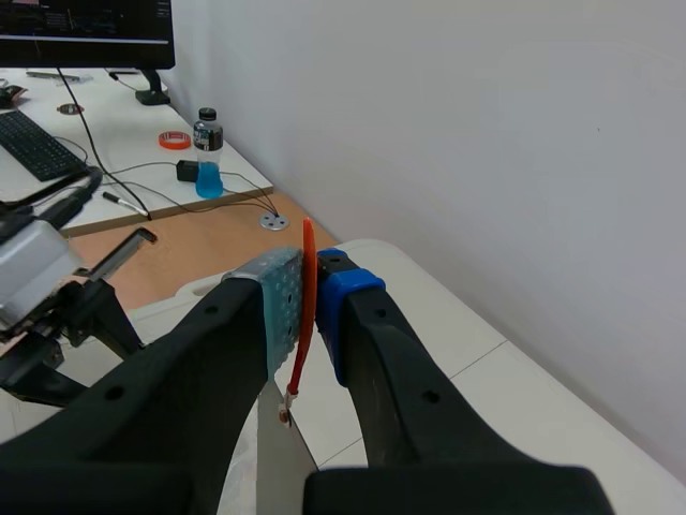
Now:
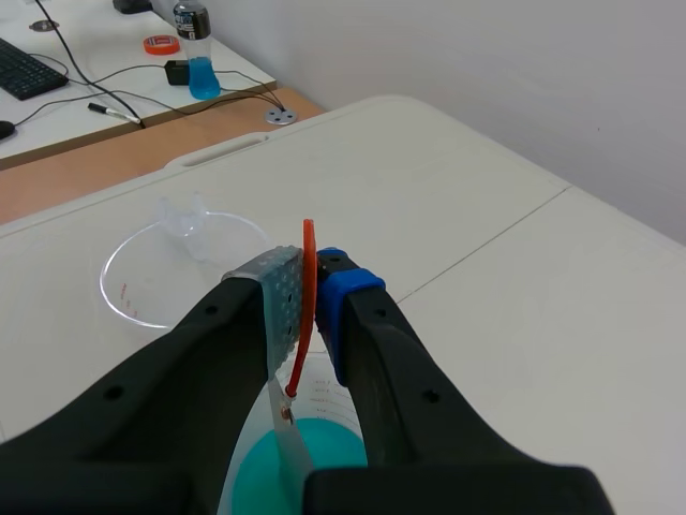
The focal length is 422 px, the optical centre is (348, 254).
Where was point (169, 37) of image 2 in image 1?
[183, 133]
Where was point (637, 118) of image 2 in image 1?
[563, 285]
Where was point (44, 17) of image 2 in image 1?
[71, 101]
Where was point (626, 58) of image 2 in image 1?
[554, 239]
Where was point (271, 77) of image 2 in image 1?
[269, 182]
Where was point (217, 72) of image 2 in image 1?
[221, 173]
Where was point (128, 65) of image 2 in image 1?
[142, 157]
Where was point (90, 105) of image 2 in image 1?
[104, 194]
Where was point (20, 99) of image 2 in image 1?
[41, 180]
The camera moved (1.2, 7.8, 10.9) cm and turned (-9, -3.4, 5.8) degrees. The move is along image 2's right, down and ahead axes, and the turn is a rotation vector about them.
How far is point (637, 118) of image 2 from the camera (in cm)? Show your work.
Match in image 1: (563, 285)
Lens distortion: small
Corrected for the turn = (563, 285) rotated by (9, 3.4, -5.8) degrees = (595, 195)
Parallax in y = 195 − 118 = 77 px
Pixels from centre = 195 − 254 = -59 px
Depth = (focal length × move down − pixels from centre × move ahead) / parallax = (422 × 7.8 − (-59) × 10.9) / 77 = (3291.6 − (-643.1)) / 77 = 3934.7 / 77 = 51.1 cm
